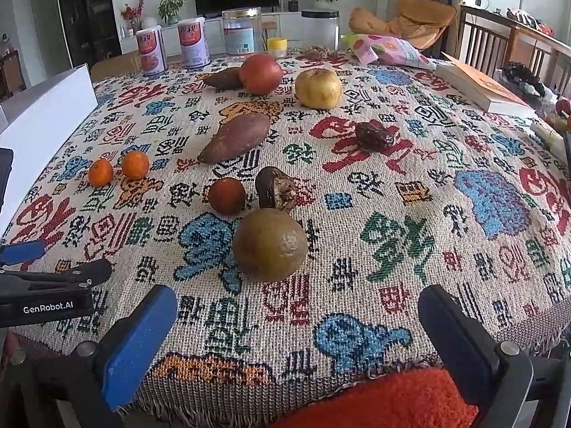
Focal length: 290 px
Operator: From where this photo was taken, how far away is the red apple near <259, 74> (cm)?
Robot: The camera is 40 cm from the red apple near <259, 74>.
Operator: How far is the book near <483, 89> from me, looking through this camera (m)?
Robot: The camera is 0.42 m from the book near <483, 89>.
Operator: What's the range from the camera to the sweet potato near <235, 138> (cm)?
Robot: Around 29 cm.
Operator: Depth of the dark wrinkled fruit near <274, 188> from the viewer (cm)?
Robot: Roughly 22 cm from the viewpoint.
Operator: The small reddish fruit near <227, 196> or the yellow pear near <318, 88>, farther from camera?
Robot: That would be the yellow pear.
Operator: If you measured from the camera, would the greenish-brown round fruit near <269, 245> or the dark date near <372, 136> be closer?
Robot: The greenish-brown round fruit is closest.
